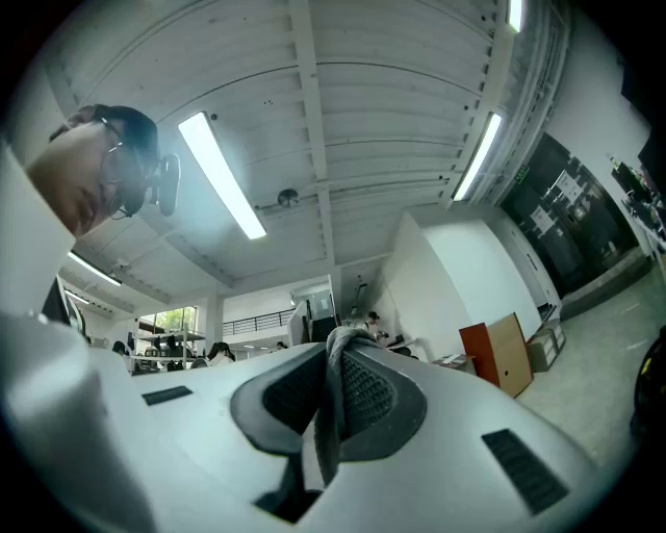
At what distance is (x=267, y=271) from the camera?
2.901m

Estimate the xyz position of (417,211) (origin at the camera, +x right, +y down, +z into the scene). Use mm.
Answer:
(1366, -854, 2208)

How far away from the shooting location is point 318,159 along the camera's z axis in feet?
4.208

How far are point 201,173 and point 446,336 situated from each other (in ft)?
11.663

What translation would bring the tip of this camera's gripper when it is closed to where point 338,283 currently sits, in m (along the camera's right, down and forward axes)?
(0.191, 0.355, 3.519)

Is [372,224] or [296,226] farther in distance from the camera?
[372,224]

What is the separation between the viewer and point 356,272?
12.648 ft

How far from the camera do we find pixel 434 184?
77.07 inches

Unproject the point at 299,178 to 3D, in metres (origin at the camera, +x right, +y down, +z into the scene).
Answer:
(-0.338, -0.939, 1.535)

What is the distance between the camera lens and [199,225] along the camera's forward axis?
1624mm

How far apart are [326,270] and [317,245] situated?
1.875ft

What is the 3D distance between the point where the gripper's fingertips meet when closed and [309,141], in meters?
1.520

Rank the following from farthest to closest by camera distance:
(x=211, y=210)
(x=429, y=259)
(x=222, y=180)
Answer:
(x=429, y=259), (x=211, y=210), (x=222, y=180)

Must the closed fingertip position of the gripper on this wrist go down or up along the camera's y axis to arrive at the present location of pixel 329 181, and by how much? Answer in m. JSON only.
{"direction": "up", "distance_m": 0.891}

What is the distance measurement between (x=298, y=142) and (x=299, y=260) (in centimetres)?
197.4

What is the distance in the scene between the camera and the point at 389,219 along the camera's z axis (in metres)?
2.446

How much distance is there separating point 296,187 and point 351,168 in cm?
64.8

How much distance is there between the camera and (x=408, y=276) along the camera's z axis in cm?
266.8

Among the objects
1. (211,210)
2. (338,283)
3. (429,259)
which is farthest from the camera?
(338,283)

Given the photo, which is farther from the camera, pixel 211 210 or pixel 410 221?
pixel 410 221

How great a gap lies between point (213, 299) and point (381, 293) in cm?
406.7

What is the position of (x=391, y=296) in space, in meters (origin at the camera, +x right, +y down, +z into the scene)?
(1.464, 0.721, 3.587)

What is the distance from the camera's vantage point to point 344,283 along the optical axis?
4.298m

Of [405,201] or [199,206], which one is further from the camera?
[405,201]

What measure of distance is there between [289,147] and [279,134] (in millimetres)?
151

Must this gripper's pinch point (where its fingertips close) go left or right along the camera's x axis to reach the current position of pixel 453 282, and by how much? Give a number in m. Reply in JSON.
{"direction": "right", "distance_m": 1.495}

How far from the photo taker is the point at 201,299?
2691 millimetres
